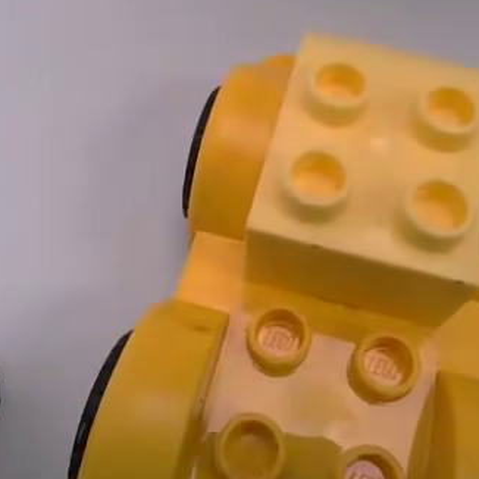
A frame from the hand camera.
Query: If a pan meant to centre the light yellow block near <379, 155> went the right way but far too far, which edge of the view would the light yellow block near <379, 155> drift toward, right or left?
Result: Left
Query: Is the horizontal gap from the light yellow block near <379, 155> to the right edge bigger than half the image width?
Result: No
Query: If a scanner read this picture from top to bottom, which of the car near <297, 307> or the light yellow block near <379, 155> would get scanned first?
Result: The light yellow block
